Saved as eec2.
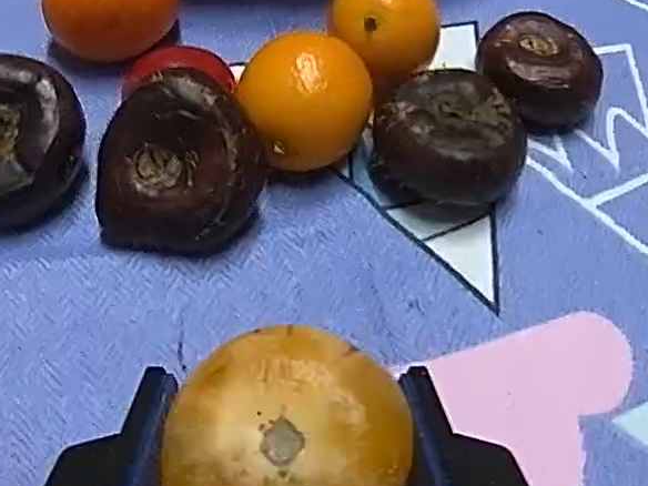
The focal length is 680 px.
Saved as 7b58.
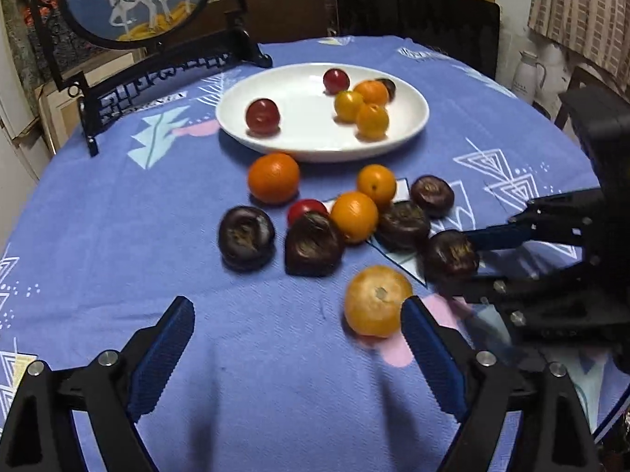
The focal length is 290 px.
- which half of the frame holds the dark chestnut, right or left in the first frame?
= left
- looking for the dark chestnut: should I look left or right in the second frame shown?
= right
